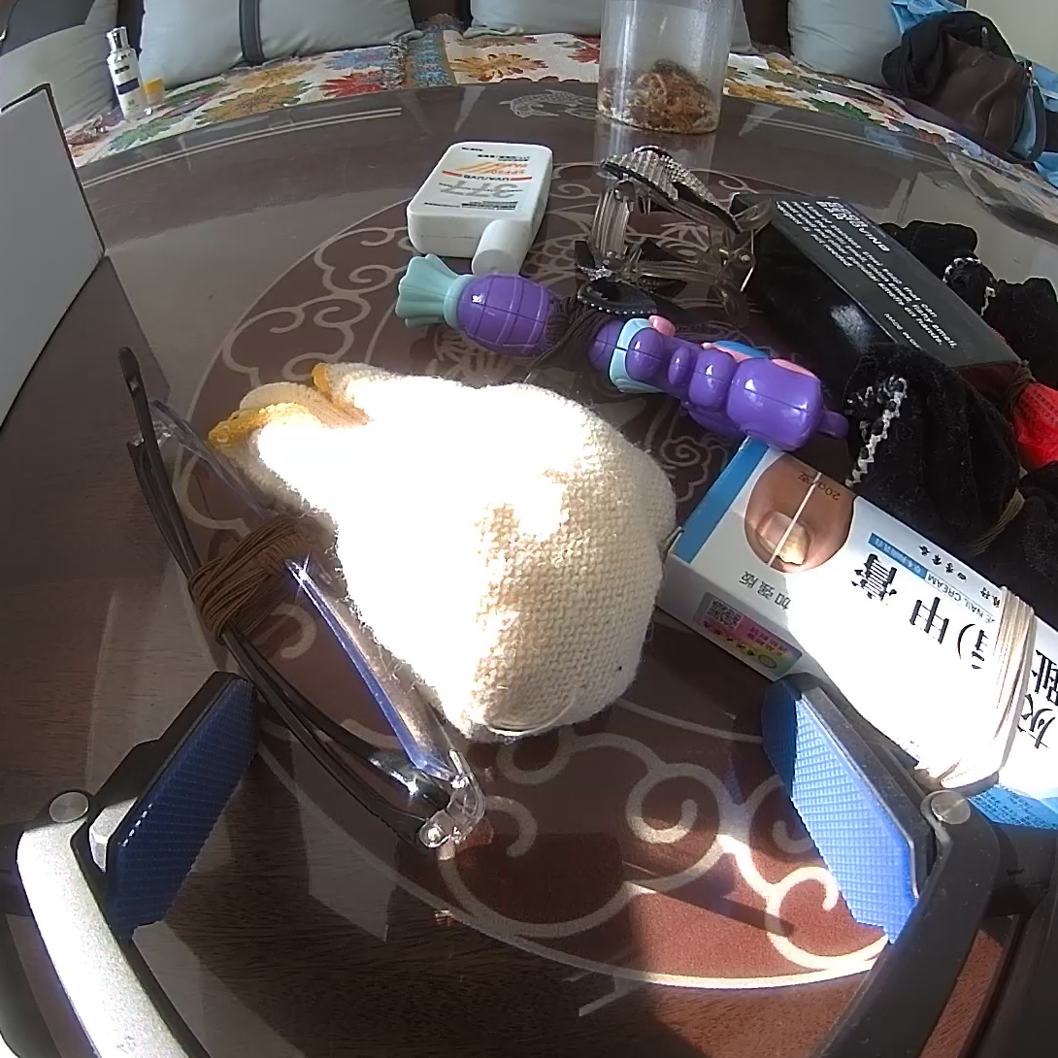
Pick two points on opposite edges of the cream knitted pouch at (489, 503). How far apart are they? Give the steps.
Actual span: about 5.3 cm
Endpoints: (351, 610), (600, 419)
Span in pixels = sqrt((600 - 351)^2 + (610 - 419)^2) = 314 px
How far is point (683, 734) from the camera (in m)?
0.109
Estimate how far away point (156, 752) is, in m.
0.079
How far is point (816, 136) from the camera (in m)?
0.338
